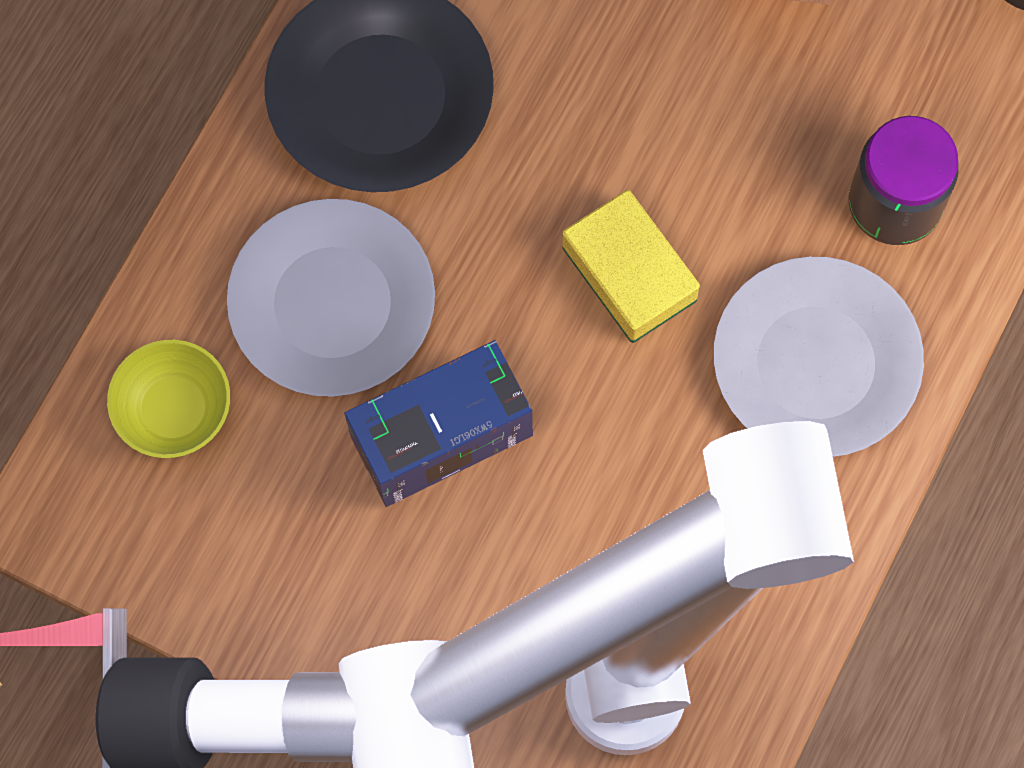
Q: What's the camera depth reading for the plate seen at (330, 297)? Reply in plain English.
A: The depth of the plate seen at (330, 297) is 2.07 m.
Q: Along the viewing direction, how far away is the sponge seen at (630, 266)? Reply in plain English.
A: Relative to the camera, the sponge seen at (630, 266) sits at a depth of 2.04 m.
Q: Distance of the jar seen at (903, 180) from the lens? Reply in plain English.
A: The distance from the camera to the jar seen at (903, 180) is 1.99 m.
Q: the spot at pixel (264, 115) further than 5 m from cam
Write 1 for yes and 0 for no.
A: 0
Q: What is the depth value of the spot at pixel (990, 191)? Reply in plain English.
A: From the viewpoint of this photo, the spot at pixel (990, 191) is 2.10 m away.
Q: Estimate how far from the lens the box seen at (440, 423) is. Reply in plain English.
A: In this image, the depth of the box seen at (440, 423) is roughly 1.97 m.
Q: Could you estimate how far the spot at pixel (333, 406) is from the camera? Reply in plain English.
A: Relative to the camera, the spot at pixel (333, 406) sits at a depth of 2.05 m.
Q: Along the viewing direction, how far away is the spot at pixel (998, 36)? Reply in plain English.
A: Measured from the camera, the spot at pixel (998, 36) is 2.14 m away.
